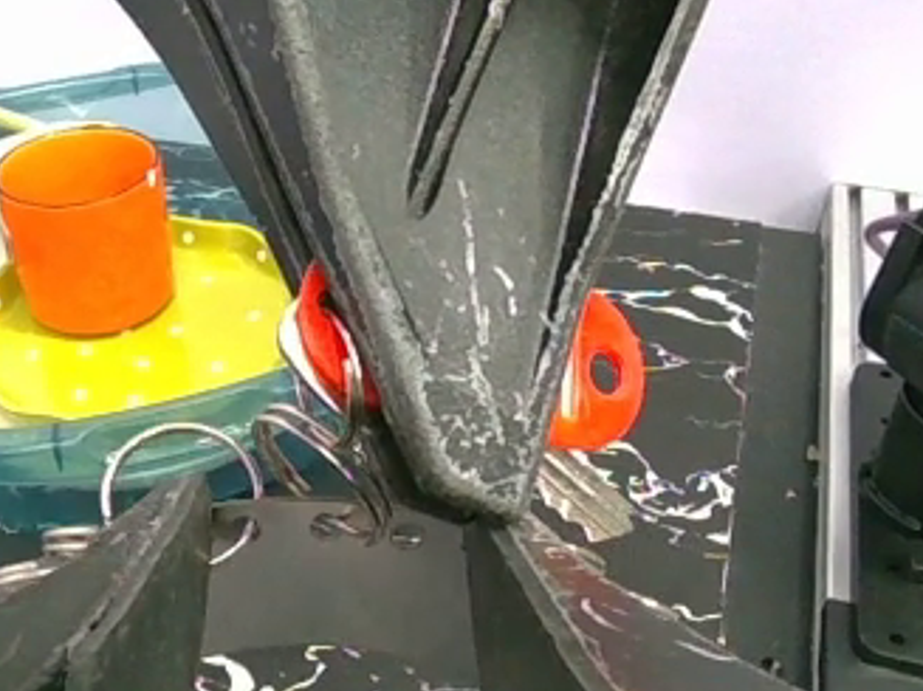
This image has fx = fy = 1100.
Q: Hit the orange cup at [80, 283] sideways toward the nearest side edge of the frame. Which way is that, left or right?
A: Left
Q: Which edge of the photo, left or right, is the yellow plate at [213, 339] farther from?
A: Right
